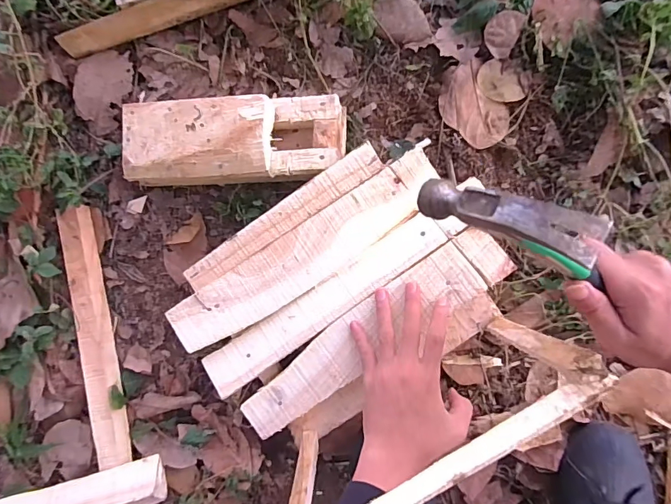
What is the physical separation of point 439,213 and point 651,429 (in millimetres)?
437

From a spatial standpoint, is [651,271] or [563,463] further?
[563,463]

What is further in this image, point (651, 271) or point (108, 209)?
point (108, 209)

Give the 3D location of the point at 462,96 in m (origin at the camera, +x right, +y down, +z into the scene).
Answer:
(0.152, -0.185, 0.518)

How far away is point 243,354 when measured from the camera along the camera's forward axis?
1.704ft

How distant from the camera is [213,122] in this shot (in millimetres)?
505

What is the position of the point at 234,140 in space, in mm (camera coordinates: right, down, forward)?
(-116, -129, 502)

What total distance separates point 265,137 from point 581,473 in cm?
50.9

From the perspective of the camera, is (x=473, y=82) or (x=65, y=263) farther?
(x=65, y=263)

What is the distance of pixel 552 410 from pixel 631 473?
285mm

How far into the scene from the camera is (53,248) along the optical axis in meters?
0.59

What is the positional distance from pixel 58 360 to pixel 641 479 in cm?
71.8

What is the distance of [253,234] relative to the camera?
1.637ft

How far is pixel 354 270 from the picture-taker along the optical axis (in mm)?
496

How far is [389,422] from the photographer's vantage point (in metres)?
0.42

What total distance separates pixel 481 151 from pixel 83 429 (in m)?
0.62

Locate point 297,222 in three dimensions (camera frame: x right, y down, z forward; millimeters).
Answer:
(-43, -34, 496)

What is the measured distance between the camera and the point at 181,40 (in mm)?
570

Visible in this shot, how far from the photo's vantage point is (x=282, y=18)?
0.53 m

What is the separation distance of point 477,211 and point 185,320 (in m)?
0.39

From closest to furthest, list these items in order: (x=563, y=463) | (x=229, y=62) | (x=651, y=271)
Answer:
1. (x=651, y=271)
2. (x=563, y=463)
3. (x=229, y=62)

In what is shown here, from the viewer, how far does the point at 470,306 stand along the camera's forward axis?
19.33 inches

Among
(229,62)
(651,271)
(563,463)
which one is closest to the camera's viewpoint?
(651,271)
